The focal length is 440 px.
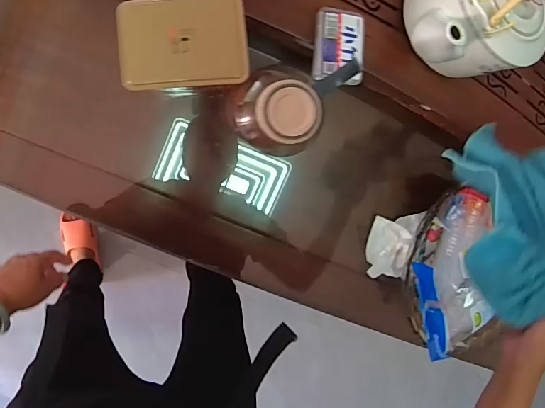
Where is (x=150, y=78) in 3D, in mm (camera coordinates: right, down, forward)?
(-117, -125, 405)

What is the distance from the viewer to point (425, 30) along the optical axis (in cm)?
42.6

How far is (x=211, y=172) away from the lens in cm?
119.7

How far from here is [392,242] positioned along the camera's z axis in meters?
0.68

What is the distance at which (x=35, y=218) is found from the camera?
1122 millimetres

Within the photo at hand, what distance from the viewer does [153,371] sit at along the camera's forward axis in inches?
42.57

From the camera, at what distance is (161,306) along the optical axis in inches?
44.99

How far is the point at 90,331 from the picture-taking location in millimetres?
696

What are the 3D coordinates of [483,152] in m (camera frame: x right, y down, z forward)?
(0.258, -0.058, 0.476)

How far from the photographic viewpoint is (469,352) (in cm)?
67.0

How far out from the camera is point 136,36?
0.39 meters
